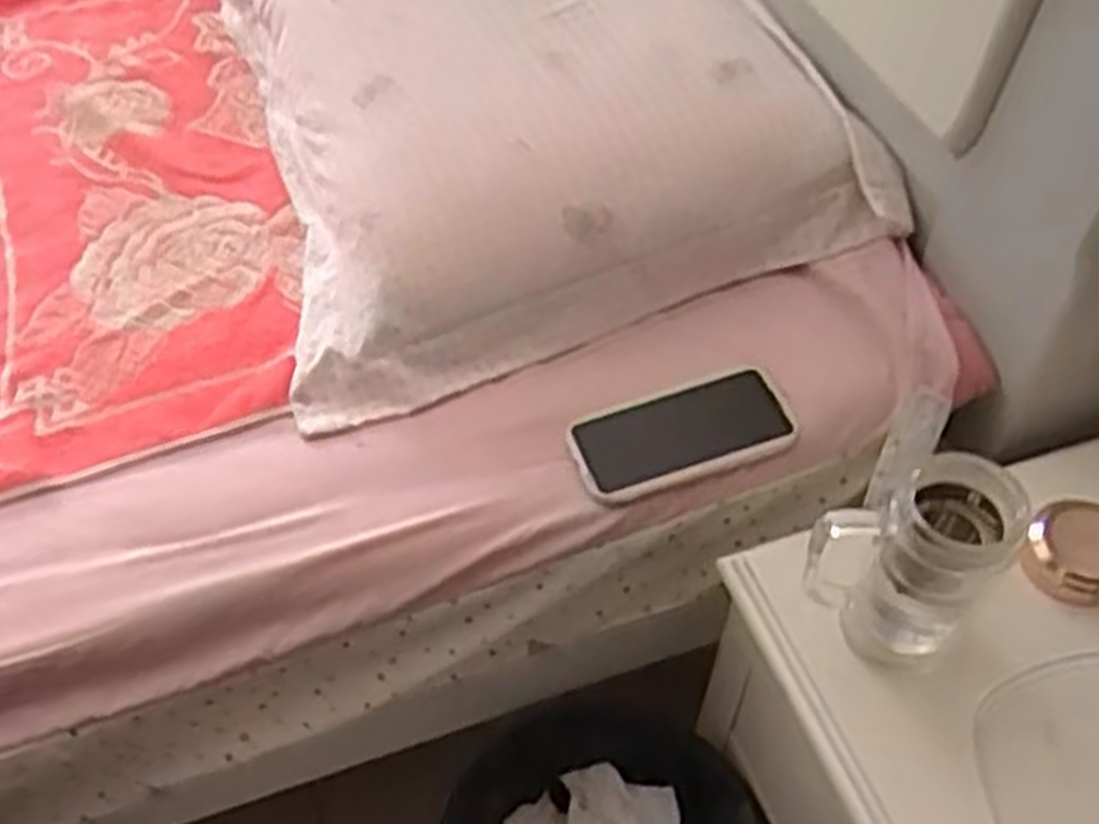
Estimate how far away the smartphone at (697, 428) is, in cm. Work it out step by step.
Edges: (579, 470), (782, 402)
Real size across the view ≈ 15.7 cm
Size in the image = √((782 − 579)² + (470 − 402)²) = 214 px
Focal length ≈ 1110 px
Depth = focal length × real size / size in the image = 1110 × 15.7 / 214 = 81.4 cm
